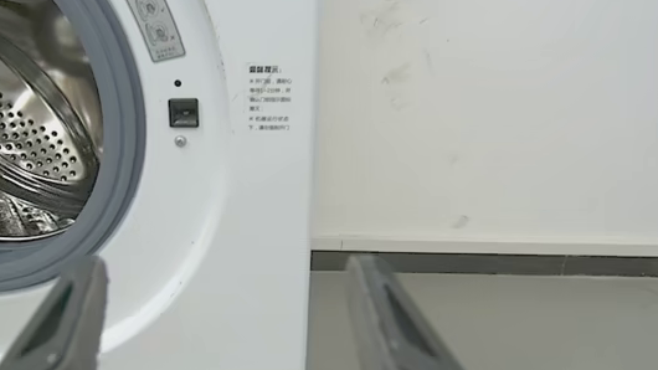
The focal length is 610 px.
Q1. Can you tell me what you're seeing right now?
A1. I see the front of a white washing machine with its round opening showing a metal drum, next to a pale wall and a grey floor, with my two gripper fingers at the bottom.

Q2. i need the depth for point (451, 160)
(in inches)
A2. Approximately 44.2 inches.

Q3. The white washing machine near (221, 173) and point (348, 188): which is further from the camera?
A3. It would be point (348, 188).

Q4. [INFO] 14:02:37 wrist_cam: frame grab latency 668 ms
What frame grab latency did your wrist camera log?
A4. 668 ms

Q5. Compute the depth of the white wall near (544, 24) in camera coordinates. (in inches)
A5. It's 41.3 inches away.

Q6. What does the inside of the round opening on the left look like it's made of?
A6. Shiny metal

